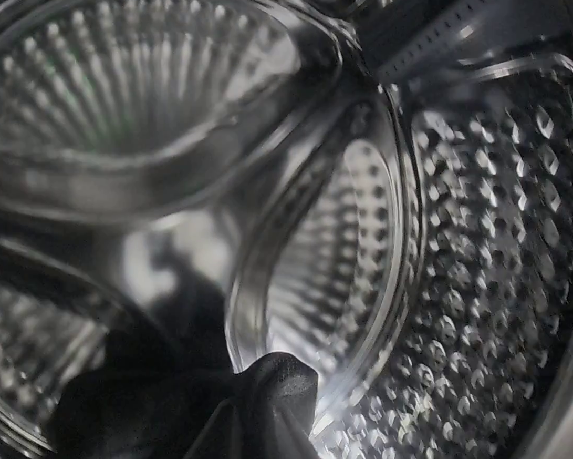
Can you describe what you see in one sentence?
A close-up of the inside of a shiny metal washing machine drum with ridged and dimpled surfaces, and a dark piece of fabric at the bottom.
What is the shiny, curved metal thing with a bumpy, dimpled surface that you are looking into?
a washing machine drum
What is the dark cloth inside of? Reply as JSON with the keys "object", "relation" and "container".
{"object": "dark cloth", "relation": "in", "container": "metal washing machine drum"}
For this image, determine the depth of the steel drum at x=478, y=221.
It's about 0.220 m away.
